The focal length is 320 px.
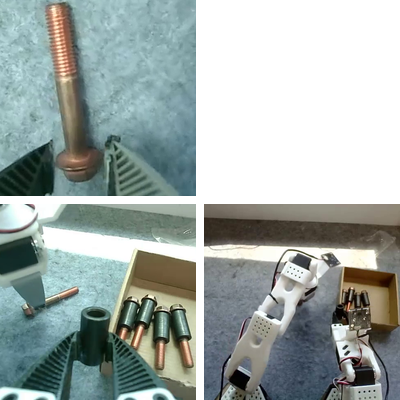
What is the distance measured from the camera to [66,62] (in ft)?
0.415

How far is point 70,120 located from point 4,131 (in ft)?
0.113

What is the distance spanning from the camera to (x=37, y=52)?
132 mm

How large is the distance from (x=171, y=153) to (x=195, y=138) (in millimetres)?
12

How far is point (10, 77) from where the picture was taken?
0.446 feet

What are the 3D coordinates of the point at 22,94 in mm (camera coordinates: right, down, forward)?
(-33, -1, 139)

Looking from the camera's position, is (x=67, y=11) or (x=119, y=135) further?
(x=119, y=135)

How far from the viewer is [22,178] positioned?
0.354ft

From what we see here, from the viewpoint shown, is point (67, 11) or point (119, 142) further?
point (119, 142)

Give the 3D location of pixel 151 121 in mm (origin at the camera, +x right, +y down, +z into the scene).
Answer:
(23, 10, 143)

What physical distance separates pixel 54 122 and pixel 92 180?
34mm

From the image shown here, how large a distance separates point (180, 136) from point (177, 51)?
38mm

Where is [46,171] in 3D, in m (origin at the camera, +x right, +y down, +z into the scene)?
(-0.020, 0.029, 0.121)

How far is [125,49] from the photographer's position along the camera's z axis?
13.2cm

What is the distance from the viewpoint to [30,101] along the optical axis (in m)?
0.140

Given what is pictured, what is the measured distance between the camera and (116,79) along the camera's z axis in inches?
5.37

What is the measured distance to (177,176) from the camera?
15.2 cm

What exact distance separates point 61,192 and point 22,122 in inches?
1.62

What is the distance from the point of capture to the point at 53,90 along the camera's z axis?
0.453 ft
